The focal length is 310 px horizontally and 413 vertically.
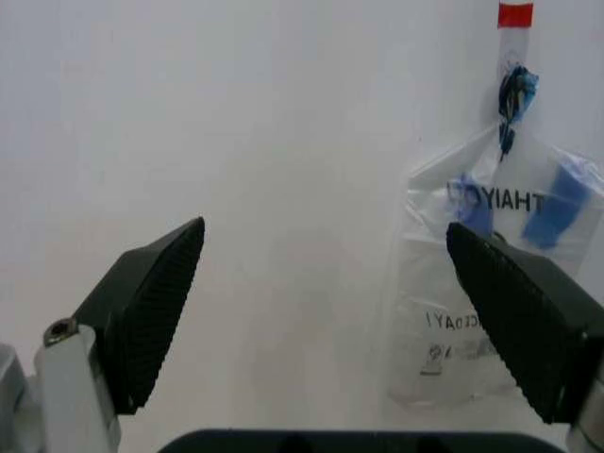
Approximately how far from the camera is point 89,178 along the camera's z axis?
0.454 metres

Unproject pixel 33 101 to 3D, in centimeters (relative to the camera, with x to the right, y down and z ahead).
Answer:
(-37.9, -13.6, 43.5)

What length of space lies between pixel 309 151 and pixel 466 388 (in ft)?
1.324

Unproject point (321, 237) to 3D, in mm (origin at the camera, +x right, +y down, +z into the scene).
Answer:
(35, 10, 478)

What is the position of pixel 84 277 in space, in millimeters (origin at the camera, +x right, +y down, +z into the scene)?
(-336, 58, 477)

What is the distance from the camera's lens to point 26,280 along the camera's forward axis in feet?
1.561

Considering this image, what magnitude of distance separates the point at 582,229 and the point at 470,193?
186mm

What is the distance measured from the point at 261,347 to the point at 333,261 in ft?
0.522

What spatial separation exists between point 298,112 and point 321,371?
31.6cm

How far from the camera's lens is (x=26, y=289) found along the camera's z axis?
1.567ft

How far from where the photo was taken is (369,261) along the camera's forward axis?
487 millimetres

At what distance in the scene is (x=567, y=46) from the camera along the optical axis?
44.9cm

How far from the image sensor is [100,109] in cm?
43.9

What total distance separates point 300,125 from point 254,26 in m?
0.120

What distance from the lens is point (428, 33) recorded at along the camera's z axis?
1.436ft

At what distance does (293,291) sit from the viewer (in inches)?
19.29

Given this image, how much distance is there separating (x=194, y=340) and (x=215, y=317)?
46 mm

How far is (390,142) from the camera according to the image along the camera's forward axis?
0.459 metres
